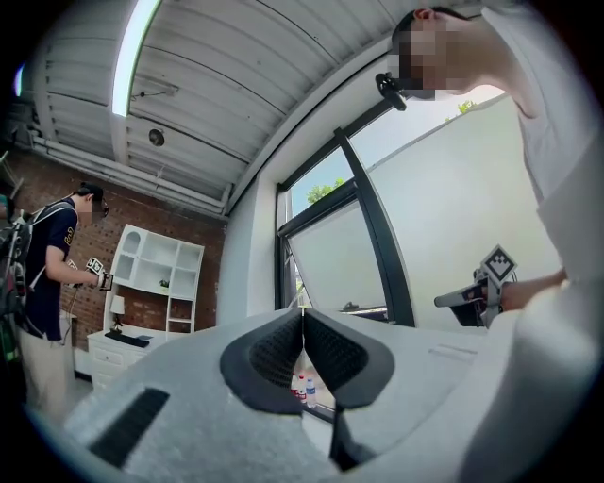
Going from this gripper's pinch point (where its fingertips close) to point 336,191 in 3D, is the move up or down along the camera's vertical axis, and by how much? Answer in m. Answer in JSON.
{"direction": "up", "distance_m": 0.397}

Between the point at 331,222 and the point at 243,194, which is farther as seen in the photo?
the point at 243,194

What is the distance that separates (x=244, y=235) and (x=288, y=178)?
88.5cm

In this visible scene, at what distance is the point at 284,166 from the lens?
4.985ft

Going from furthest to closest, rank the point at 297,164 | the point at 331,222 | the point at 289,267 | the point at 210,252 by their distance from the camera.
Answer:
the point at 210,252 → the point at 297,164 → the point at 289,267 → the point at 331,222

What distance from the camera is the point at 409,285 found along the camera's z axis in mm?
525

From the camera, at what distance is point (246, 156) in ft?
5.337

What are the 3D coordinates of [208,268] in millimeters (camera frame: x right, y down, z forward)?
(-1320, 421, 1788)

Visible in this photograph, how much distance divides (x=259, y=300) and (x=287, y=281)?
294mm

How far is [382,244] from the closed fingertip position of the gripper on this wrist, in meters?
0.649

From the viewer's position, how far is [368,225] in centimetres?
72.8

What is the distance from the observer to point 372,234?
2.288 feet

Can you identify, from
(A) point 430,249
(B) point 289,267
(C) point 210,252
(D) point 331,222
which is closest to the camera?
(A) point 430,249

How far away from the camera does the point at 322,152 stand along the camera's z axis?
1.326m

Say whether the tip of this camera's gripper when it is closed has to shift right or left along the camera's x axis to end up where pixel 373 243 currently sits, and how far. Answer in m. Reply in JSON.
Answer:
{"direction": "right", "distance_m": 0.361}

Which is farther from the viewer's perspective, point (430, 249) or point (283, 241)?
point (283, 241)

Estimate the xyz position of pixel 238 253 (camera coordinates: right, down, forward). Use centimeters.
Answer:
(-64.5, 14.9, 138.4)

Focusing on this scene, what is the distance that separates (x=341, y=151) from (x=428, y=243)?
112.0cm

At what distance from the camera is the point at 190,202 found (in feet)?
5.368

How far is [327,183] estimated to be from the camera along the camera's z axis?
1.267 m

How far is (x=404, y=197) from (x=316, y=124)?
101.8 cm

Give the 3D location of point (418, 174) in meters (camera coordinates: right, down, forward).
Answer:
(0.692, -0.383, 0.656)

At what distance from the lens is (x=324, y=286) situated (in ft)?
3.530

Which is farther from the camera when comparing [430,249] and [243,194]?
[243,194]

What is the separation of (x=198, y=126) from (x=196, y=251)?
58.97 inches

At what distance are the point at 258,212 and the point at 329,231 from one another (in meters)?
0.721

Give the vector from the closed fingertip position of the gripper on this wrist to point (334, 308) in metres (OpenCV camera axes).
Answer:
(0.239, 0.461, 0.869)
